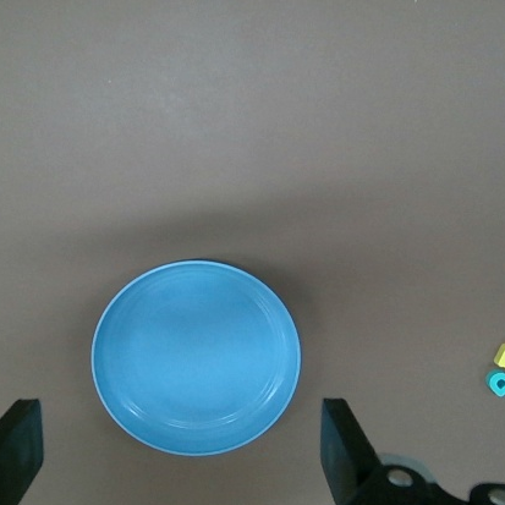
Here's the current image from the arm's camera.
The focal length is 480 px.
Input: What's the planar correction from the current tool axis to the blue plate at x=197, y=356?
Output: Left 0.5 cm and down 8.8 cm.
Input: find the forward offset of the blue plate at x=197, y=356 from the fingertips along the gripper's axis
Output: 29.6 cm.
